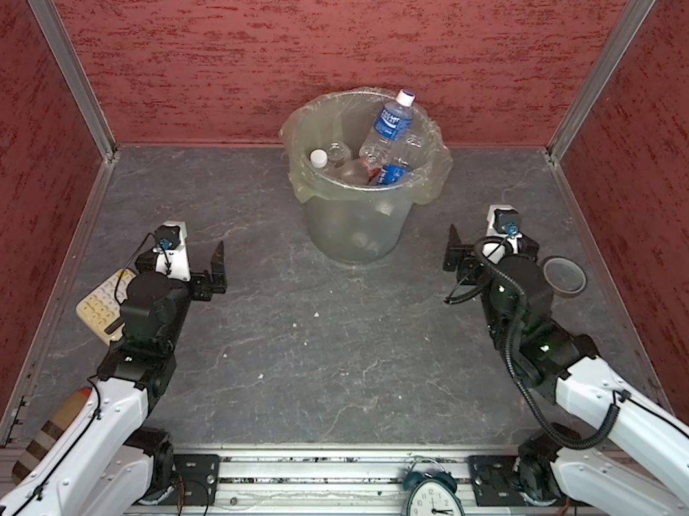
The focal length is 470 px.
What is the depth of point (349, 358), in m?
0.893
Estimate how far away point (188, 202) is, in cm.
113.2
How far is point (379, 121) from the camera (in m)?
0.908
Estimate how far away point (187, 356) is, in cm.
89.6
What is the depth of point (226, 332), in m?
0.925
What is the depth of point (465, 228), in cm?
108.5
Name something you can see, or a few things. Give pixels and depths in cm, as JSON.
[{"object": "tape roll", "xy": [563, 276], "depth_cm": 100.3}, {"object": "translucent green bin liner", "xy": [359, 141], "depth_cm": 97.0}]
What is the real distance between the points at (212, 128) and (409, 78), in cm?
51.6
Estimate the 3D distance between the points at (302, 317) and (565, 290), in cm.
54.9
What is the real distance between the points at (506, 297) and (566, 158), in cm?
80.8
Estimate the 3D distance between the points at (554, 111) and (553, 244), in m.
0.348
